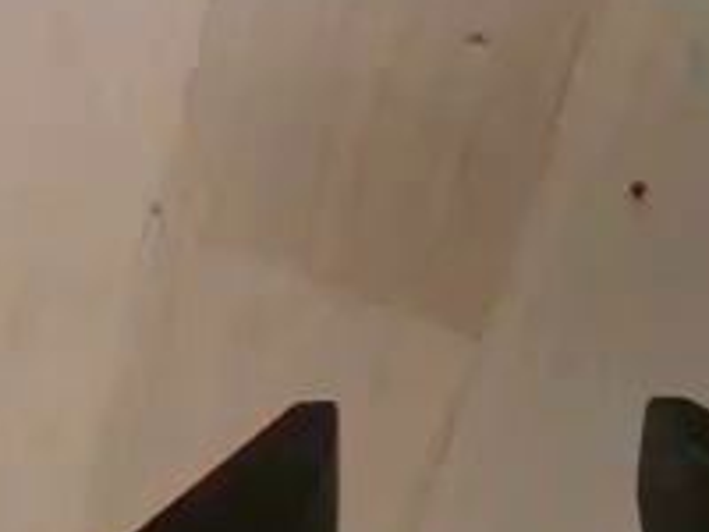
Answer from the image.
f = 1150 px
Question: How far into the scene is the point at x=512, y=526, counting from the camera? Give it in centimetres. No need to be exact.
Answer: about 16 centimetres

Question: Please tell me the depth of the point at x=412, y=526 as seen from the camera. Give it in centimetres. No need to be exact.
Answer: about 17 centimetres

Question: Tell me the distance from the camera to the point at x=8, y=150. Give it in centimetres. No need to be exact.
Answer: about 16 centimetres

